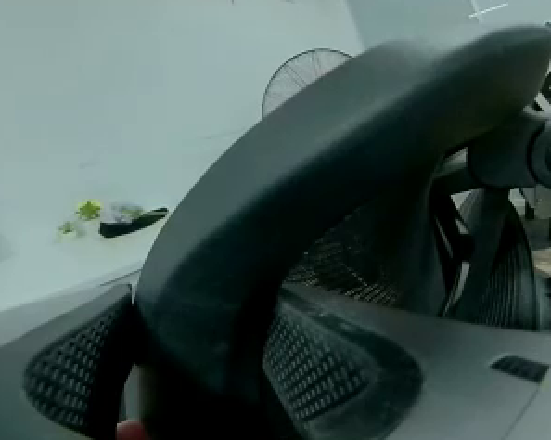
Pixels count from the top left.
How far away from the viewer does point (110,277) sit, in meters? Looks like 0.722 meters.
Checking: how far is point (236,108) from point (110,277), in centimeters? My estimate is 142.0 centimeters.
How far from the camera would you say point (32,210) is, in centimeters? It's roughly 93.8 centimeters from the lens.
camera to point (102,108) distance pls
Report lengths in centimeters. Close to 112.6 centimeters.
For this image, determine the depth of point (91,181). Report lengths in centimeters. 112.4 centimeters.
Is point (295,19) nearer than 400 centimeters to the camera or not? yes
